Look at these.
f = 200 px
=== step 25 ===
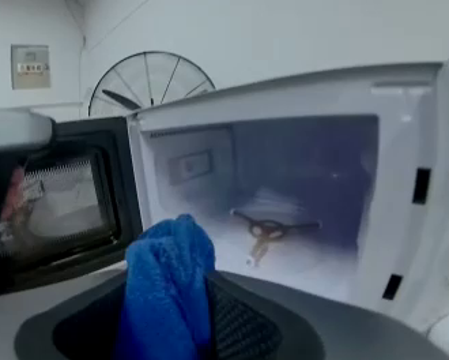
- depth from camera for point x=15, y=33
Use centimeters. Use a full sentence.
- Looking through the camera, point x=15, y=33 is about 119.1 cm away.
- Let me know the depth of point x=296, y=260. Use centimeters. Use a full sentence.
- Seen from the camera, point x=296, y=260 lies at a depth of 27.7 cm.
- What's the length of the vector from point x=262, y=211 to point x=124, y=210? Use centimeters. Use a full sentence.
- The direct distance between point x=262, y=211 and point x=124, y=210 works out to 26.5 cm.
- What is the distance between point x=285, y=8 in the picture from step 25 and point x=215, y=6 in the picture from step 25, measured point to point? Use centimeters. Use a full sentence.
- Taking depth into account, point x=285, y=8 in the picture from step 25 and point x=215, y=6 in the picture from step 25 are 45.1 cm apart.
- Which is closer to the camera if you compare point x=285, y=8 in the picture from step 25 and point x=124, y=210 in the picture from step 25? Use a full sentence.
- Between point x=285, y=8 in the picture from step 25 and point x=124, y=210 in the picture from step 25, the one more in the foreground is point x=124, y=210 in the picture from step 25.
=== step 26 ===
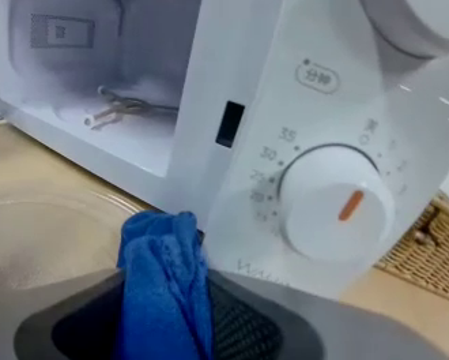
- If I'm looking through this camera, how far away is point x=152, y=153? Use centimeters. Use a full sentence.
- Relative to the camera, point x=152, y=153 sits at a depth of 17.1 cm.
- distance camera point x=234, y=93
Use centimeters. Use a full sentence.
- Point x=234, y=93 is at a depth of 10.3 cm.
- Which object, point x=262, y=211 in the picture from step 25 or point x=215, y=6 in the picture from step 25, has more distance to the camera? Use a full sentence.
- Depth comparison of point x=262, y=211 in the picture from step 25 and point x=215, y=6 in the picture from step 25: the farther is point x=215, y=6 in the picture from step 25.
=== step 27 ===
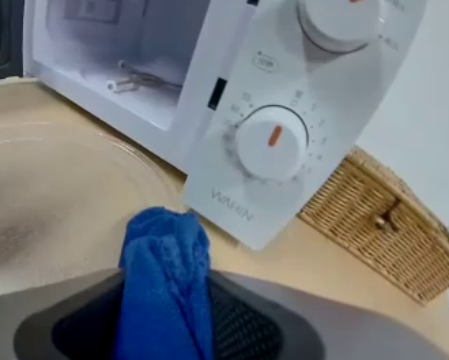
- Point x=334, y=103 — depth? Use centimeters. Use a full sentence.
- The picture puts point x=334, y=103 at a depth of 10.4 cm.
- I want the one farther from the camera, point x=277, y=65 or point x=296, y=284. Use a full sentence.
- Between point x=277, y=65 and point x=296, y=284, the greater distance from the camera belongs to point x=296, y=284.
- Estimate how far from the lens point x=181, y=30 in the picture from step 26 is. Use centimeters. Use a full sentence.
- Measured from the camera, point x=181, y=30 in the picture from step 26 is 32.0 cm away.
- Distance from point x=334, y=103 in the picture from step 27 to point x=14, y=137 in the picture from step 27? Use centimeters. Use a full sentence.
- The 3D distance between point x=14, y=137 in the picture from step 27 and point x=334, y=103 in the picture from step 27 comes to 28.1 cm.
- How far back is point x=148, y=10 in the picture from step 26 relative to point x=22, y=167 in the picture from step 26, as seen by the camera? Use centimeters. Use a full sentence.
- Behind point x=22, y=167 in the picture from step 26, at a greater camera distance, sits point x=148, y=10 in the picture from step 26, by 15.5 cm.
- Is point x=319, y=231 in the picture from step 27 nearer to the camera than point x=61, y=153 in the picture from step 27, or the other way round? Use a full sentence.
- Comparing point x=61, y=153 in the picture from step 27 with point x=319, y=231 in the picture from step 27, the nearer to the camera is point x=61, y=153 in the picture from step 27.
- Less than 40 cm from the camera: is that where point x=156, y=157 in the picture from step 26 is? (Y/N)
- Y
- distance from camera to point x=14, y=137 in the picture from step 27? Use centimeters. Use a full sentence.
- Measured from the camera, point x=14, y=137 in the picture from step 27 is 14.3 cm away.
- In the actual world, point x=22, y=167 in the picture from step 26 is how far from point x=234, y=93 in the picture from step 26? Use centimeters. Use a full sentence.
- Point x=22, y=167 in the picture from step 26 and point x=234, y=93 in the picture from step 26 are 22.4 cm apart.
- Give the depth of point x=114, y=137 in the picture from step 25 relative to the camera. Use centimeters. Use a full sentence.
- Point x=114, y=137 in the picture from step 25 appears at a camera distance of 26.5 cm.
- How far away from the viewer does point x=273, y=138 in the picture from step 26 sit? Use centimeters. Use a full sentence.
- Measured from the camera, point x=273, y=138 in the picture from step 26 is 7.7 cm away.
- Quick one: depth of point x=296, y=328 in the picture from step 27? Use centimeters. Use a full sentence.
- Point x=296, y=328 in the picture from step 27 is at a depth of 6.1 cm.
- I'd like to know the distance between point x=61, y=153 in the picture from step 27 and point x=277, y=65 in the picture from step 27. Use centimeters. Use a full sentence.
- The actual distance between point x=61, y=153 in the picture from step 27 and point x=277, y=65 in the picture from step 27 is close to 20.3 cm.
